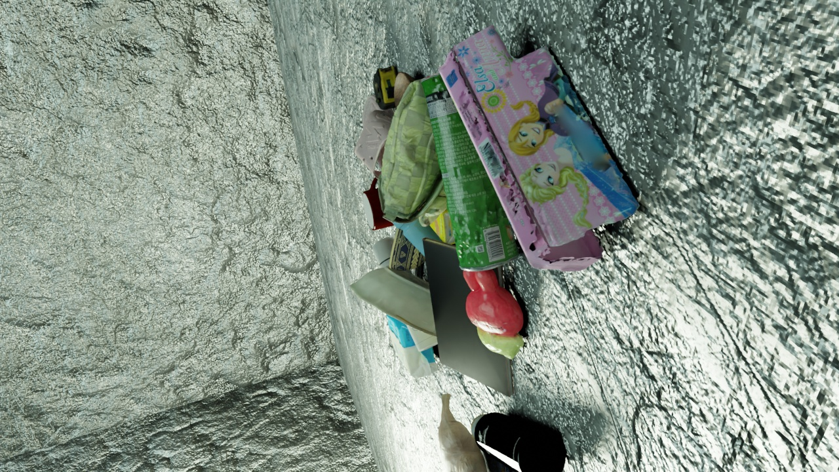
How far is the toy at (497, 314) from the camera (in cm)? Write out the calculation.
Edge pixels: (464, 270), (513, 358)
Real size across the line of sight ≈ 12.6 cm
Size in the image = √((513 - 464)² + (358 - 270)²) = 101 px
Focal length ≈ 600 px
Depth = focal length · real size / size in the image = 600 · 12.6 / 101 = 74.9 cm
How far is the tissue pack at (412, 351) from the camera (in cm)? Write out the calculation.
Edge pixels: (388, 315), (426, 376)
Real size across the line of sight ≈ 14.9 cm
Size in the image = √((426 - 388)² + (376 - 315)²) = 72 px
Depth = focal length · real size / size in the image = 600 · 14.9 / 72 = 124.2 cm
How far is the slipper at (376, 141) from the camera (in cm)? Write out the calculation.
Edge pixels: (391, 108), (375, 176)
Real size across the line of sight ≈ 12.1 cm
Size in the image = √((391 - 375)² + (176 - 108)²) = 70 px
Depth = focal length · real size / size in the image = 600 · 12.1 / 70 = 103.7 cm
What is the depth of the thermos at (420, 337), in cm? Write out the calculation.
Edge pixels: (380, 239), (426, 349)
Real size across the line of sight ≈ 22.7 cm
Size in the image = √((426 - 380)² + (349 - 239)²) = 119 px
Depth = focal length · real size / size in the image = 600 · 22.7 / 119 = 114.5 cm
